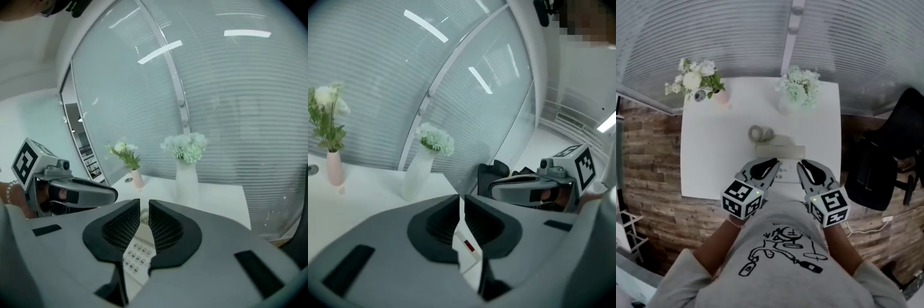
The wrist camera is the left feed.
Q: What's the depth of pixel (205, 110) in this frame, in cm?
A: ~37.9 centimetres
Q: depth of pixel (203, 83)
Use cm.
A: ~33.3 centimetres
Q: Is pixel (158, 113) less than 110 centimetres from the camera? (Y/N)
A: Y
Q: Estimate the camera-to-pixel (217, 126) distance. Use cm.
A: ~37.8 centimetres
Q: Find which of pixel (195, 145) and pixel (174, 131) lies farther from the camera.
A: pixel (174, 131)
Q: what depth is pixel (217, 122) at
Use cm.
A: ~37.4 centimetres
